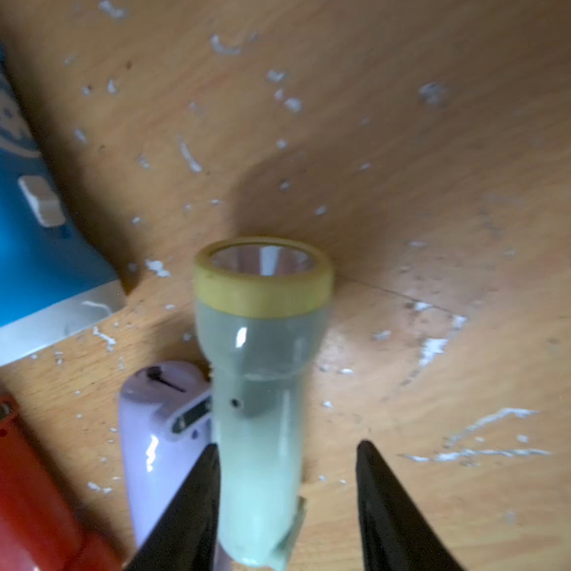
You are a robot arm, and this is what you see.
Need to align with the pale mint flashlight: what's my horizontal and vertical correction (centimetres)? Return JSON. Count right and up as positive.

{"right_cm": -0.3, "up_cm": 3.5}

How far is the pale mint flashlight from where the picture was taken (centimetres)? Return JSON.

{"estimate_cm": 9.1}

